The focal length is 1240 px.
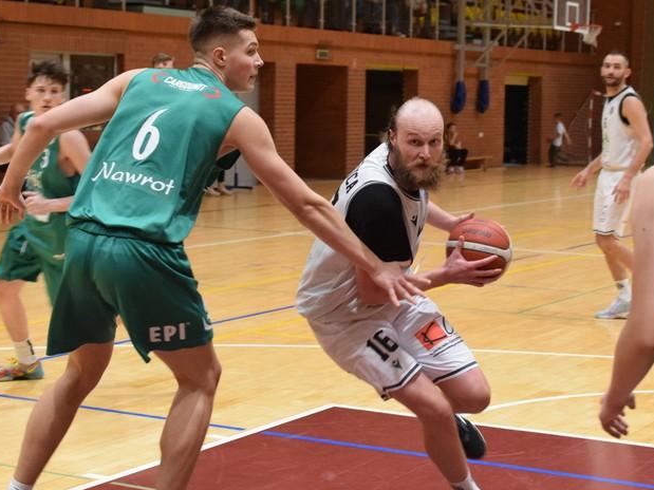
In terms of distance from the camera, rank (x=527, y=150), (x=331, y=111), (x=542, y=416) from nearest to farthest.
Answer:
(x=542, y=416) → (x=331, y=111) → (x=527, y=150)

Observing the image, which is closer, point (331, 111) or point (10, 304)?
point (10, 304)

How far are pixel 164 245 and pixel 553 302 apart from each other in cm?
662

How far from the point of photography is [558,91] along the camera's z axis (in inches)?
1260

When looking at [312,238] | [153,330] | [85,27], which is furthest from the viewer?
[85,27]

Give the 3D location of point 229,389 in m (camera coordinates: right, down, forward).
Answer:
(-0.55, 0.82, 7.06)

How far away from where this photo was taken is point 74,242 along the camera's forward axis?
4187 mm

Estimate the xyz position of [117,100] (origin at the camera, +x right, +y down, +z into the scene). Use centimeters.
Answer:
(-74, -51, 438)

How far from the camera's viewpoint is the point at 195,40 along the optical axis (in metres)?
4.34

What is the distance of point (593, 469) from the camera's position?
5.32 m

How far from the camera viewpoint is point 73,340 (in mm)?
4266

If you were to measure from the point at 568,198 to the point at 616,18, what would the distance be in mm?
13020

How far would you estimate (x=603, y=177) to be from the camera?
9.70 meters

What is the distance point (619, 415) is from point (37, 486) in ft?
10.3

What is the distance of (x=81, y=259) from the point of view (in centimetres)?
414

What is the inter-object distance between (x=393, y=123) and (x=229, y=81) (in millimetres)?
603

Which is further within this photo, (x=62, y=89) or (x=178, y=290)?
(x=62, y=89)

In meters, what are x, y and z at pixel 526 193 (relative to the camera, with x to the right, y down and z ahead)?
(3.55, -0.91, 21.85)

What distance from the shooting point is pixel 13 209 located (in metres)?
4.92

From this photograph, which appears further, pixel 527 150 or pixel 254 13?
pixel 527 150

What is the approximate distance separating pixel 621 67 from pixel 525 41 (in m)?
21.5

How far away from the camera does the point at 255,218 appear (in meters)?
16.9

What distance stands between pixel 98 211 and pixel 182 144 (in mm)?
361
